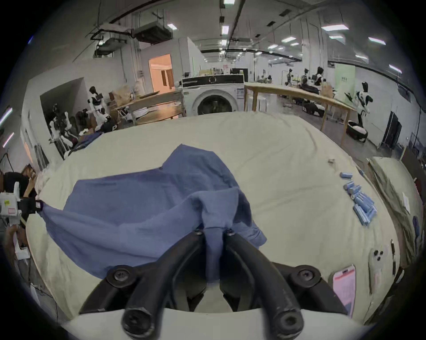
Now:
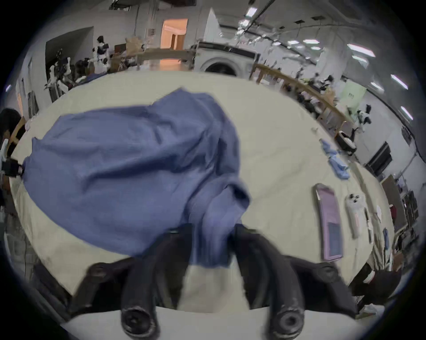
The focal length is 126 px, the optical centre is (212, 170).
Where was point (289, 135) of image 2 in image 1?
[305, 203]
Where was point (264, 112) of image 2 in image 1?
[271, 173]
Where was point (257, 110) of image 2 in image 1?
[262, 174]
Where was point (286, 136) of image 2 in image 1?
[302, 207]
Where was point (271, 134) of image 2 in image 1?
[283, 220]
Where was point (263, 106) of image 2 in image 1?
[268, 160]
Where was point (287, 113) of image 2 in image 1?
[298, 152]
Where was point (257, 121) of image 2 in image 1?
[264, 201]
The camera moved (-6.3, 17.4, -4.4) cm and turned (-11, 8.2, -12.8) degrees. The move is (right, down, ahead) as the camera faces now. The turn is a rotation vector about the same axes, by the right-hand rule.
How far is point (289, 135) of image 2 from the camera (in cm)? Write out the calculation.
Match in image 1: (305, 203)
Lens distortion: too large to triangulate
Depth ≈ 32.3 cm
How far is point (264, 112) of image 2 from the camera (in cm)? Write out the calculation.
Match in image 1: (271, 173)
Lens distortion: too large to triangulate
Depth ≈ 37.9 cm
